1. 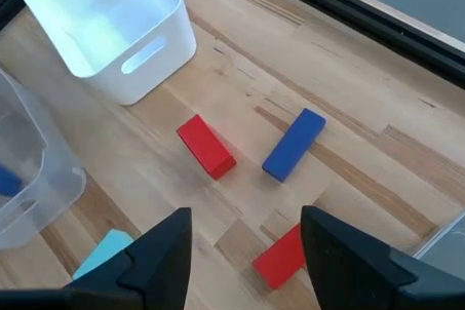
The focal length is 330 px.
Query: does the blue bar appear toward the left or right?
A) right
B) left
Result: A) right
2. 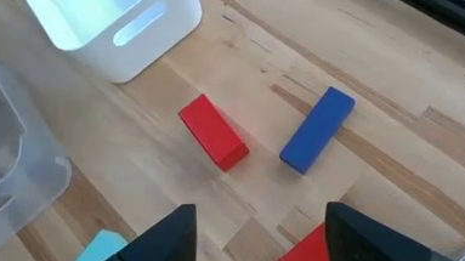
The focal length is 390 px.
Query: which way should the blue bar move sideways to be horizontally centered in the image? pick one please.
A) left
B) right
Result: A) left
